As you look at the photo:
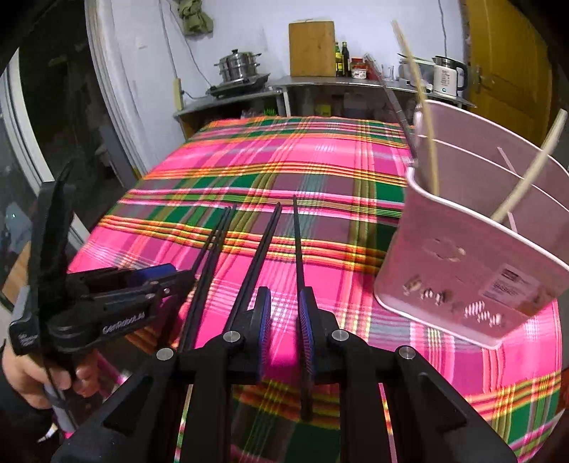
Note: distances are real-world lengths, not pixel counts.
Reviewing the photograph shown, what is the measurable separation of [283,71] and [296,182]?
146.6 centimetres

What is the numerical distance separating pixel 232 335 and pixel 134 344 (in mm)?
163

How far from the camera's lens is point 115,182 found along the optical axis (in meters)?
2.121

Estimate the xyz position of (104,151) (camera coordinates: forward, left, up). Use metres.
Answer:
(1.709, 1.996, 0.984)

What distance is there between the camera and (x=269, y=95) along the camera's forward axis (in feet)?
3.281

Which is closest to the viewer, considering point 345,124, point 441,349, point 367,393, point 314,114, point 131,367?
point 367,393

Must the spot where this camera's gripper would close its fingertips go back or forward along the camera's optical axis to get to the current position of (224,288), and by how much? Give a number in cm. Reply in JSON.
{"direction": "forward", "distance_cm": 6.5}

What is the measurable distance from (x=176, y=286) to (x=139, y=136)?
127.7 cm

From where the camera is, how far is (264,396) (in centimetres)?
12.5

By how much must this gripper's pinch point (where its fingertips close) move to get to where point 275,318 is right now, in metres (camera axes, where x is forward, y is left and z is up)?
(0.038, 0.007, -0.027)

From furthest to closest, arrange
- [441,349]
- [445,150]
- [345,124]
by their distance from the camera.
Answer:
[345,124] > [441,349] > [445,150]

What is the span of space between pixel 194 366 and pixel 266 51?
68.75 inches

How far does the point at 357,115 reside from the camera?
124.6 centimetres

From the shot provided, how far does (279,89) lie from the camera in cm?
98.7

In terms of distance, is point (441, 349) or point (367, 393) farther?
point (441, 349)

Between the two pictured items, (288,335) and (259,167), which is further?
(259,167)

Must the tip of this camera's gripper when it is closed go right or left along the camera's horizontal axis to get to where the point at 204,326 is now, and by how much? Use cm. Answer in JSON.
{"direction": "left", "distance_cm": 6.8}

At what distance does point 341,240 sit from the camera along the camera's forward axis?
212mm

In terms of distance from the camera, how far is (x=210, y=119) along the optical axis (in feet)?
4.274

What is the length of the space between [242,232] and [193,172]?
0.211 meters

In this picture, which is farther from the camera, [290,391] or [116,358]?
[116,358]

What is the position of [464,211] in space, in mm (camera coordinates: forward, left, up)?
(74, -83, 13)

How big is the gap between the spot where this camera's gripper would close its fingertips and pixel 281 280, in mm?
62

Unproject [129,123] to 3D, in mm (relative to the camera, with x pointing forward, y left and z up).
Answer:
(897, 870, 658)

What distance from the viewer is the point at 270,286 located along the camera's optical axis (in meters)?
0.189

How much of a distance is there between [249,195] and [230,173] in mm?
80

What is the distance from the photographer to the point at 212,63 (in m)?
1.211
